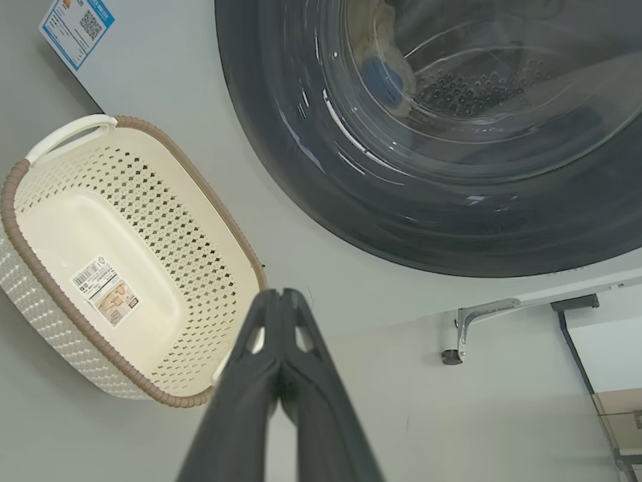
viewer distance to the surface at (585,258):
40.4cm.
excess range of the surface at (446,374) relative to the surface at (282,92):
86.6cm.
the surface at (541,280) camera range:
46.6cm.
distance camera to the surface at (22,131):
49.1cm.
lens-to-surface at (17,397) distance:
39.1cm.
